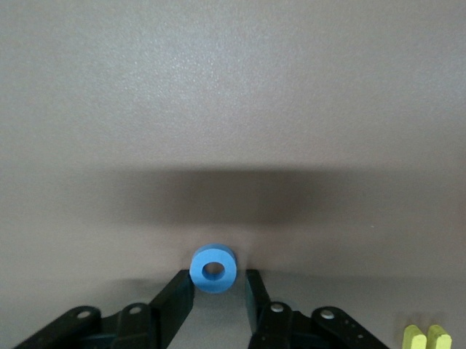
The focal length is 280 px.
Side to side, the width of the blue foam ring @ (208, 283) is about 1.0 inches.
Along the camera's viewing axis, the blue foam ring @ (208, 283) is 5.9 inches out.
